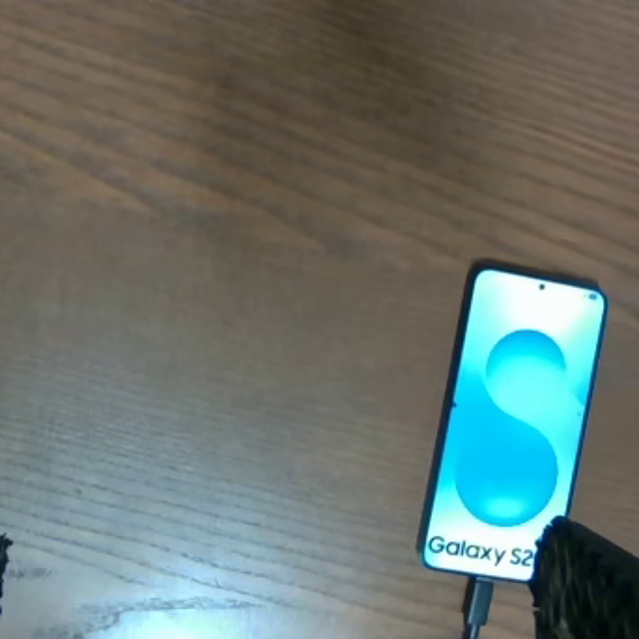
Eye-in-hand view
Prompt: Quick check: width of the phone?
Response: Roughly 74mm

